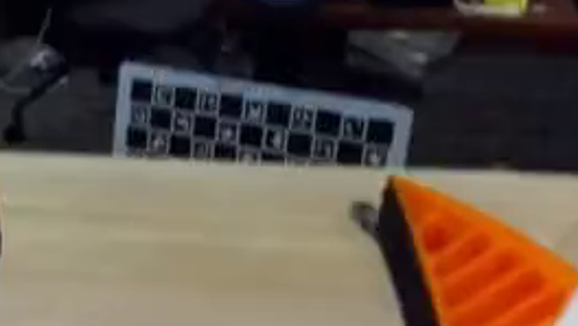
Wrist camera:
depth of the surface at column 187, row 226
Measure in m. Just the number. 0.630
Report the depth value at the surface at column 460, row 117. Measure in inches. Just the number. 122.5
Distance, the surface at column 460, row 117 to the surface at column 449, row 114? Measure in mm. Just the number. 41
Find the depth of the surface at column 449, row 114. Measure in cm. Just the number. 312.7
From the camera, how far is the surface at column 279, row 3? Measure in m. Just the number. 1.440
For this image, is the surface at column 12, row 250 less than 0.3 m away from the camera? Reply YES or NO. NO
